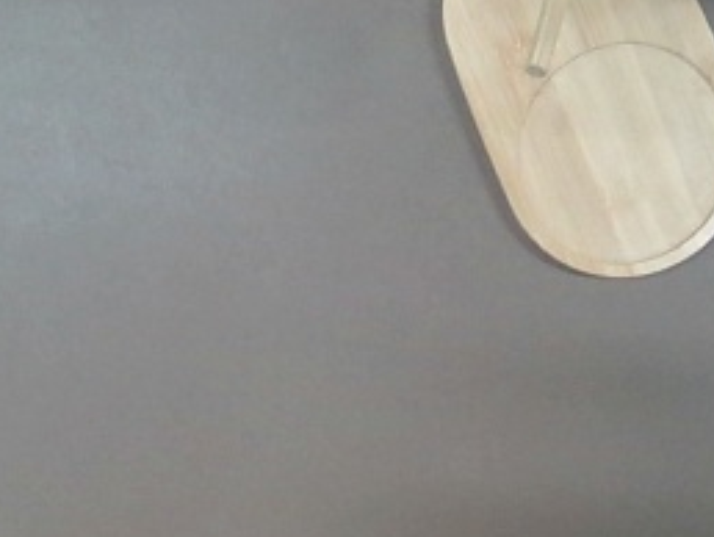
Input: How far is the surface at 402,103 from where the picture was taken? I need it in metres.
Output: 0.627 m.
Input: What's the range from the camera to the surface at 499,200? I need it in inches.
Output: 24.8 in.
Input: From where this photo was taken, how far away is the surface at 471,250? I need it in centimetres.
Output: 63.0 cm.
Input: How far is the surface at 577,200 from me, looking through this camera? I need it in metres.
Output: 0.619 m.
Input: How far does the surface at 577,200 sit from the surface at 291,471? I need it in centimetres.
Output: 22.7 cm.
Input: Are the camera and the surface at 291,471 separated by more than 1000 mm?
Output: No.
